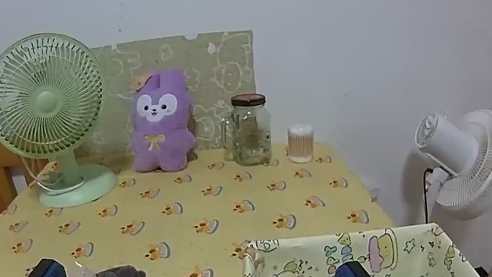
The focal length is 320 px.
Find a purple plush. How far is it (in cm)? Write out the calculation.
Pixel: (162, 140)
Edges: (163, 71), (163, 169)
Apparent size = 169 − 71 = 98 px
Real size ≈ 22.1 cm
Distance = focal length × real size ÷ apparent size = 320 × 22.1 ÷ 98 = 72.2 cm
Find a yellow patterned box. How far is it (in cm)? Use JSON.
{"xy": [415, 263], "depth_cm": 25.9}
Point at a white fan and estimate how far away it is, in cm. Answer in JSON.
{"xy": [473, 152], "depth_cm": 55.7}
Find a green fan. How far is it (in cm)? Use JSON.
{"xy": [43, 93], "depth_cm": 45.8}
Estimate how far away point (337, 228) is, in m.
0.432
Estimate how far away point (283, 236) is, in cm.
43.2
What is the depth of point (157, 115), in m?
0.664
